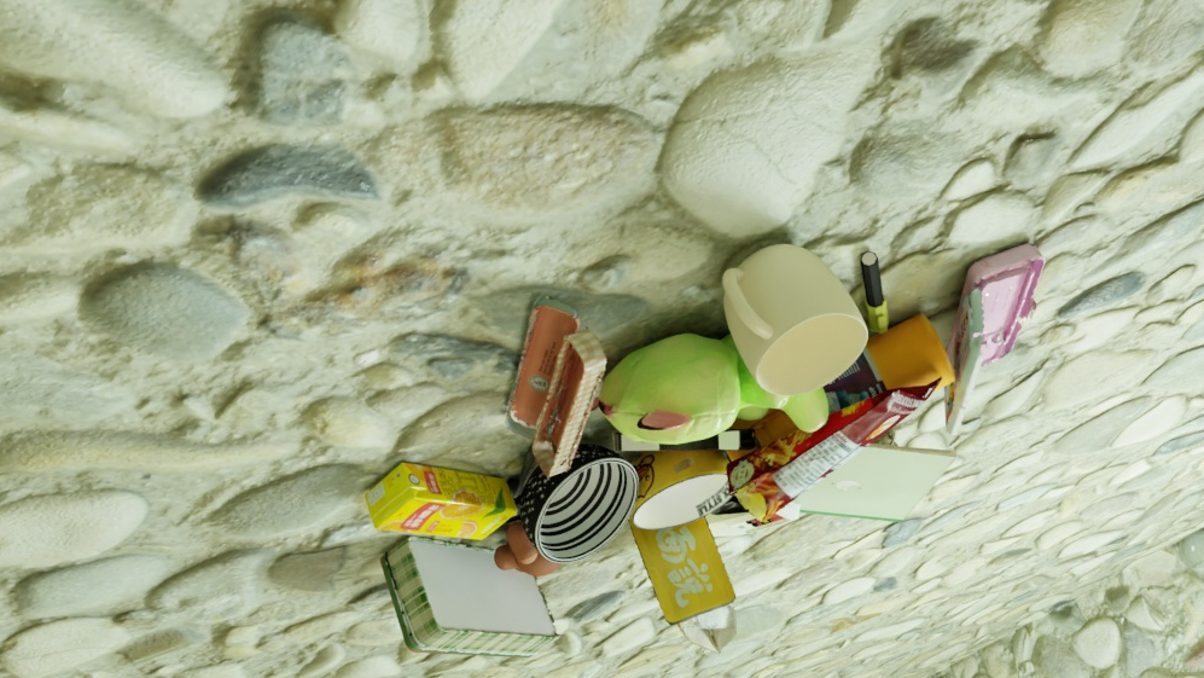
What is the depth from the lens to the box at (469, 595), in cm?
118.1
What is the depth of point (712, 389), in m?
0.90
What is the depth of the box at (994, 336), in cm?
111.4
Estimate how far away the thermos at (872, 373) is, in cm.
109.8
